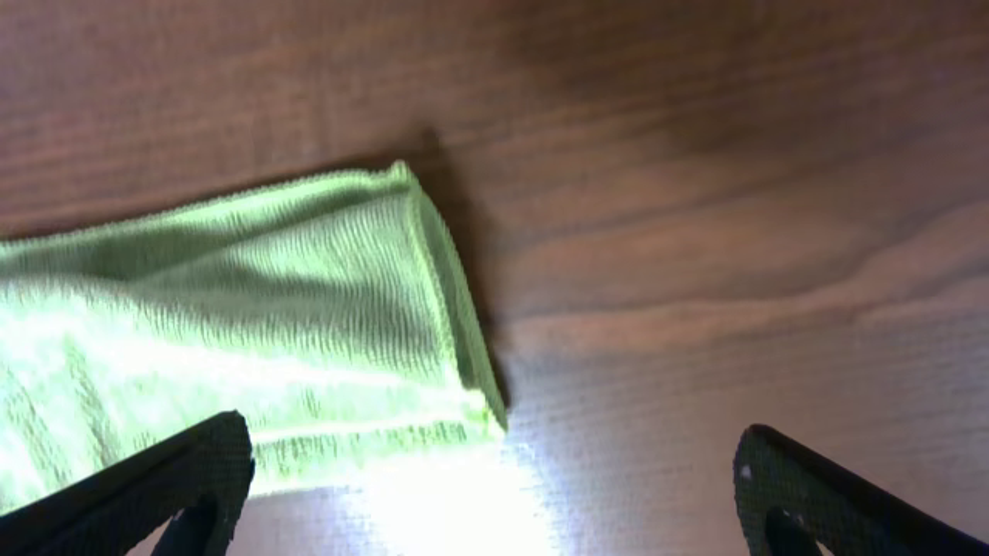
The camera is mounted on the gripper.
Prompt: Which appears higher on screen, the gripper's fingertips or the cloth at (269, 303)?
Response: the cloth at (269, 303)

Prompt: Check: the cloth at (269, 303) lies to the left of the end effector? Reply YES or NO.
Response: YES

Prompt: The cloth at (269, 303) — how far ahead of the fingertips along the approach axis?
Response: 68 mm

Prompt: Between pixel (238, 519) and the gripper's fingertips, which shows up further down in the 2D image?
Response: pixel (238, 519)

